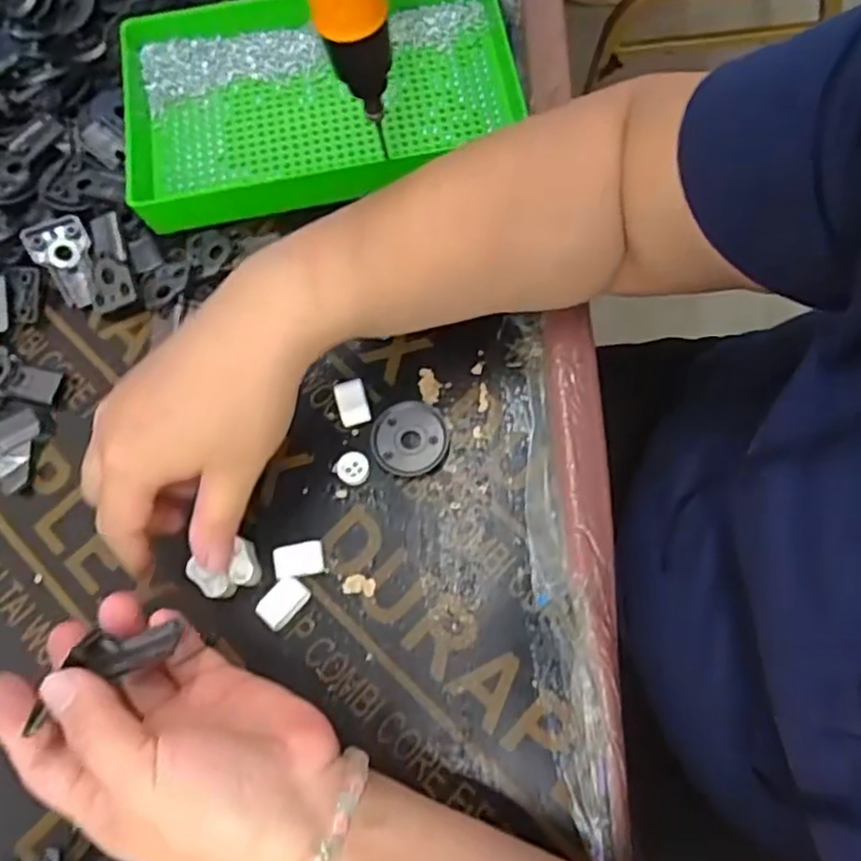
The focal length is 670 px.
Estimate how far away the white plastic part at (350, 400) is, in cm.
39.0
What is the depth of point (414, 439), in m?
0.384
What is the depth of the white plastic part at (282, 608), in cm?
35.8
